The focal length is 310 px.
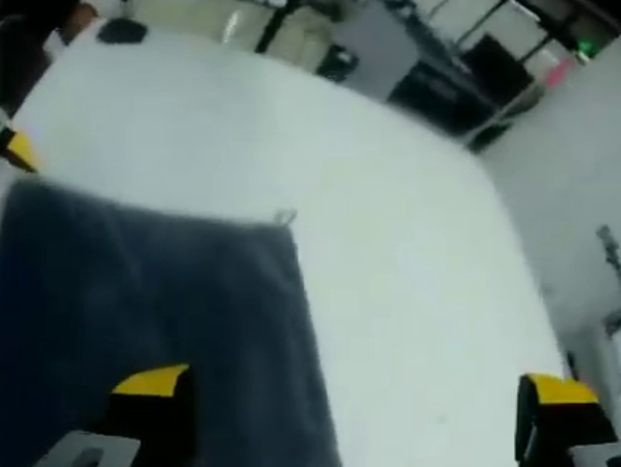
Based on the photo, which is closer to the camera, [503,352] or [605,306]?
[503,352]

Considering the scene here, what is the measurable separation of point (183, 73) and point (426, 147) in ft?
1.977

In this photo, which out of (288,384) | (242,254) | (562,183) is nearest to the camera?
(288,384)

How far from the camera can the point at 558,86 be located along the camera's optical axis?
176.7 cm

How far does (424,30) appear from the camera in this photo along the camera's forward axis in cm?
204.5

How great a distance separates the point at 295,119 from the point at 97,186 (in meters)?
0.350

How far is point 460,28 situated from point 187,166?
463.0cm

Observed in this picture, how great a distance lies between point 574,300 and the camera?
1.703 metres

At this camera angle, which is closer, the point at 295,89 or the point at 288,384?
the point at 288,384

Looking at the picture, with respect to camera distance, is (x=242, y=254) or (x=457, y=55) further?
(x=457, y=55)

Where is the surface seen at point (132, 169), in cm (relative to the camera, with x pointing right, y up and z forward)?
(-21.4, 7.4, 32.7)

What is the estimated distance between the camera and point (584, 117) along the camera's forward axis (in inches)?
63.97

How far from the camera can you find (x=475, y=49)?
2942 mm

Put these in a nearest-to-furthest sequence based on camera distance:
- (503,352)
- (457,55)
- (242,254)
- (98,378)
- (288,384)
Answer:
(98,378), (288,384), (242,254), (503,352), (457,55)

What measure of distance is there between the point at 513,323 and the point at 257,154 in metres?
0.620

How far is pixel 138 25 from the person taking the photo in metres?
0.429

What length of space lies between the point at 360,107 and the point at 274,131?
0.290 meters

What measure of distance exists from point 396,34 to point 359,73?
0.454 meters

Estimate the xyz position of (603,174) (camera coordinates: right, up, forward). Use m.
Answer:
(2.161, 0.453, 1.546)

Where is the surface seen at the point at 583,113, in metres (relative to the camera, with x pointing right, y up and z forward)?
(2.093, 0.961, 1.628)

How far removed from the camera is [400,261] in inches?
18.81

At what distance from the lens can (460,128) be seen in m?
2.385

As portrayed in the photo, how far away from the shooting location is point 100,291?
9.18 inches
